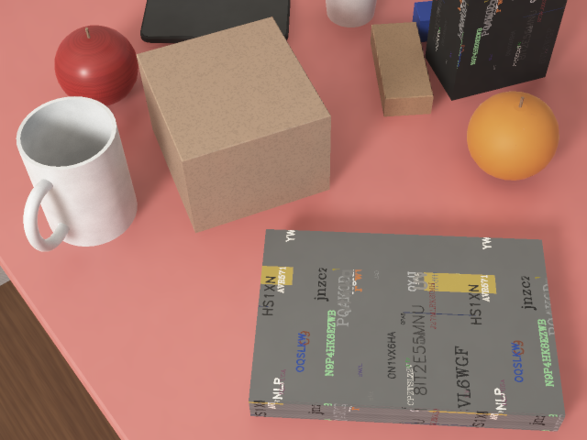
What depth does the camera see the book at [405, 331] at (centimeters)?
63.2 centimeters.
Estimate the real-world distance between the spot at [379, 64] and the book at [405, 331]. (Unit: centimeters)
28.2 centimeters.
Compute the depth of the mug at [80, 190] in camera coordinates. (Unit: centimeters)
65.8 centimeters.
Camera distance of the box at [401, 70] (centimeters)?
79.7 centimeters.
Give the depth of the spot at [278, 415] relative to the camera. (Unit: centimeters)
61.8 centimeters.
Okay, the spot at [486, 58] versus the spot at [366, 393]: which one's closer to the camera?
The spot at [366, 393].
The spot at [452, 111] — depth (centimeters)?
79.7 centimeters.
